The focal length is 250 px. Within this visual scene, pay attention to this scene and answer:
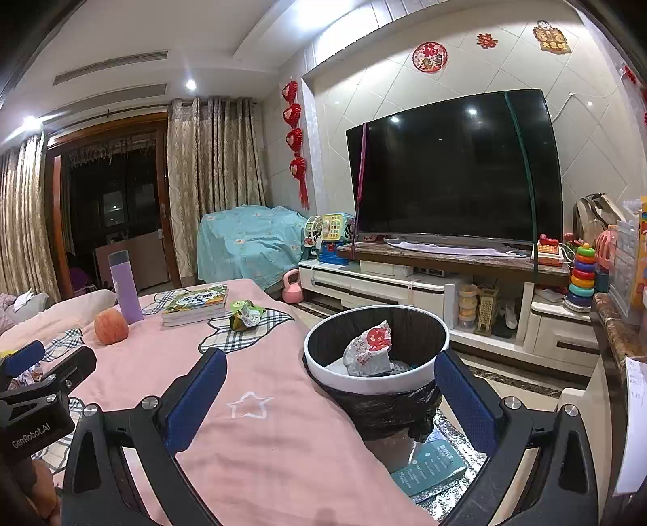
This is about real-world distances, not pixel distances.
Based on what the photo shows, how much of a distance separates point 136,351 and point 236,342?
0.735ft

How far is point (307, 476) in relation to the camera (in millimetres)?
155

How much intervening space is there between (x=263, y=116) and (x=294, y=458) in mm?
3176

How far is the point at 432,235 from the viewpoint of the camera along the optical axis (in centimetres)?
120.4

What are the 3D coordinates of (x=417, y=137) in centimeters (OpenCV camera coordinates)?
(46.0, -72.7, 108.9)

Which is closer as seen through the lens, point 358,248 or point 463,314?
point 463,314

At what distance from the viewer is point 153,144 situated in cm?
243.9

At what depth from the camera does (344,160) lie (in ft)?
5.802

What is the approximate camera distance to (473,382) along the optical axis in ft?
0.248

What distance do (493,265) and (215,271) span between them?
6.484 feet

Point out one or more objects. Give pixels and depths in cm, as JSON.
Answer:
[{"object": "low cabinet", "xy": [404, 283], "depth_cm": 117.1}, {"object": "pink kettlebell", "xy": [291, 286], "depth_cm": 191.1}, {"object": "teal booklet", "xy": [428, 471], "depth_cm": 29.5}, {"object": "TV", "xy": [452, 170], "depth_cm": 101.1}, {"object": "white-rimmed bin", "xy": [375, 386], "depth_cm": 23.8}, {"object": "green wrapper", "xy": [244, 314], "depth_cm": 45.0}]

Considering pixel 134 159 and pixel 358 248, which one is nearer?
pixel 358 248

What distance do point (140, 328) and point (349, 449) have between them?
1.827 ft

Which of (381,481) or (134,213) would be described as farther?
(134,213)

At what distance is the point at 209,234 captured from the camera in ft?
6.833

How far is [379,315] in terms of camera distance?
0.423 meters

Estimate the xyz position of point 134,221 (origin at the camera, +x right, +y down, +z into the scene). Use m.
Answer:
(-2.903, -0.848, 2.818)

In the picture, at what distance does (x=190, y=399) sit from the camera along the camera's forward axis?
7.2cm
